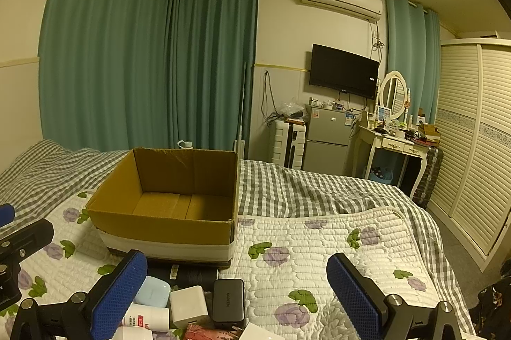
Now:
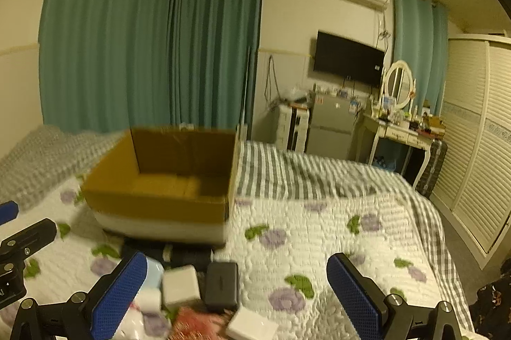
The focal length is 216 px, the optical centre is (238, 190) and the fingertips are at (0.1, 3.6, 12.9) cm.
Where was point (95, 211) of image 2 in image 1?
[100, 232]
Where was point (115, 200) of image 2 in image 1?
[121, 221]
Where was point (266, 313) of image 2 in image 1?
[273, 328]
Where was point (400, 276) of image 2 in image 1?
[400, 286]
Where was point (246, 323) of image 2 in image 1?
[253, 337]
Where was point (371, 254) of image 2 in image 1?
[371, 267]
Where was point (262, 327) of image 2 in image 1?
out of view
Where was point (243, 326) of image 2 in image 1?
out of view
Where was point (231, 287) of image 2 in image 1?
[238, 303]
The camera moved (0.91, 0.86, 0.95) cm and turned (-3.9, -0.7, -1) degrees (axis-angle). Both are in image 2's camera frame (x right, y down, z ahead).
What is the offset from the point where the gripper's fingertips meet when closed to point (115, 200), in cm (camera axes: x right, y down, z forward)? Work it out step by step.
In image 1: (121, 221)
Lens distortion: too large to triangulate
Depth by eye ≈ 25.2 cm
Right of the camera ≈ -16.3 cm
Down from the camera ≈ 1.3 cm
Offset = (right, down, depth) - fingertips = (-16.3, 1.3, 25.2) - (0.1, 3.6, 12.9) = (-16.4, -2.3, 12.3) cm
Between the fingers? no
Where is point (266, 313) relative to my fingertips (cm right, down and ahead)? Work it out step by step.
In image 1: (273, 328)
Lens distortion: too large to triangulate
Depth by eye ≈ 23.9 cm
Right of the camera ≈ 3.6 cm
Down from the camera ≈ 15.5 cm
Offset = (right, down, depth) - fingertips = (3.6, 15.5, 23.9) - (0.1, 3.6, 12.9) = (3.5, 11.9, 11.0) cm
Between the fingers? no
